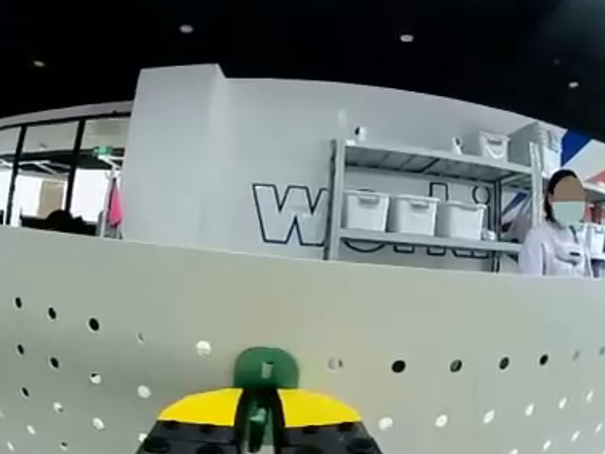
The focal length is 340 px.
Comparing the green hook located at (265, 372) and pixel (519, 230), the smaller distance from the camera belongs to the green hook located at (265, 372).
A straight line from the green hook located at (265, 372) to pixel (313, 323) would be 1.0 inches long.
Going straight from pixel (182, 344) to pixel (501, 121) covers 134.5 inches.
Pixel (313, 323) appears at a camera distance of 4.8 inches.
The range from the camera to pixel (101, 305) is 4.8 inches.
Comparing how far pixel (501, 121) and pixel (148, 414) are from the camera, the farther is pixel (501, 121).
